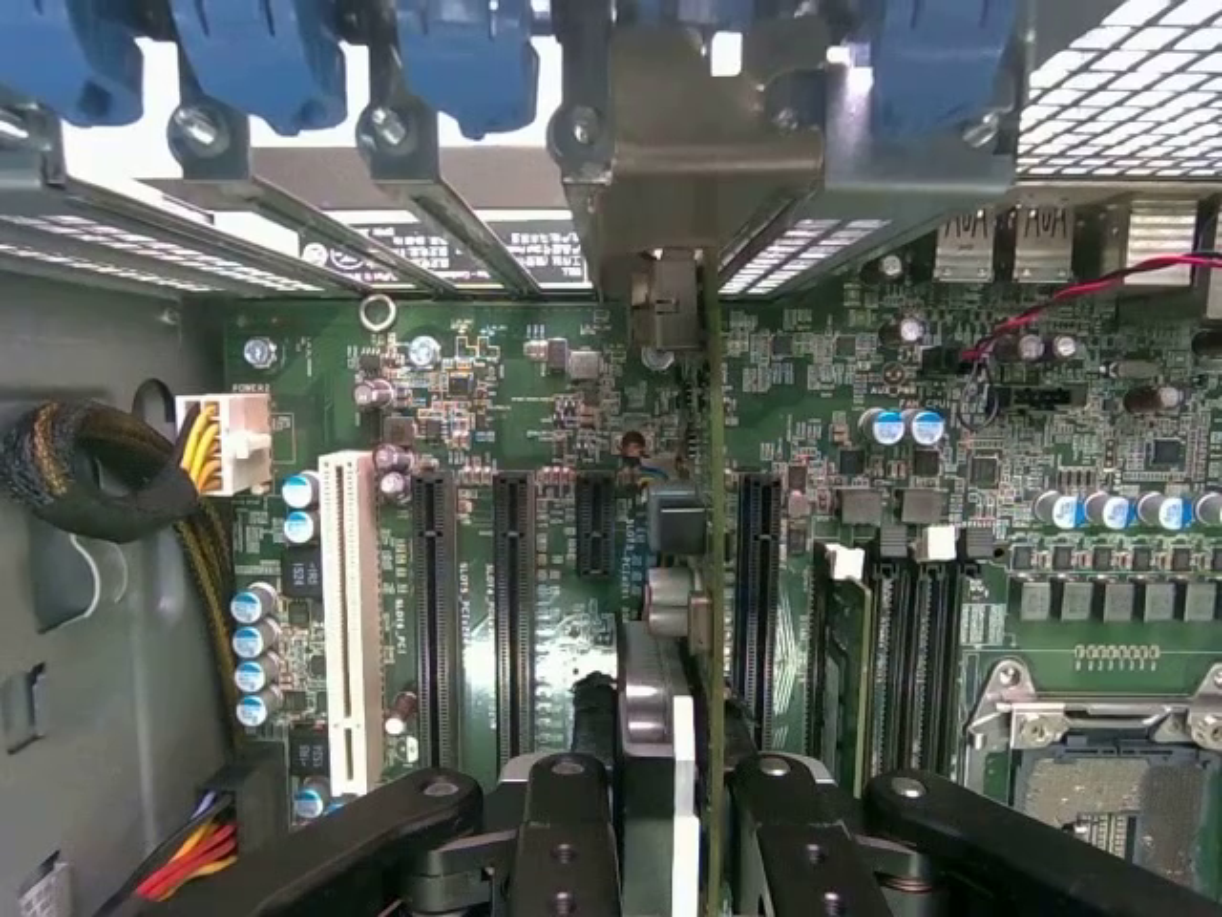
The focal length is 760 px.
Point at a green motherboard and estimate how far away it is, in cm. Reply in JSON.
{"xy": [495, 419], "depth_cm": 18.9}
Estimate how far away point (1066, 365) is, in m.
0.185
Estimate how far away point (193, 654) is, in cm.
18.8
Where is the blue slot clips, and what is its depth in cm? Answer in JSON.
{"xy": [270, 60], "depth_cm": 6.6}
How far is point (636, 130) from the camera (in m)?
0.078
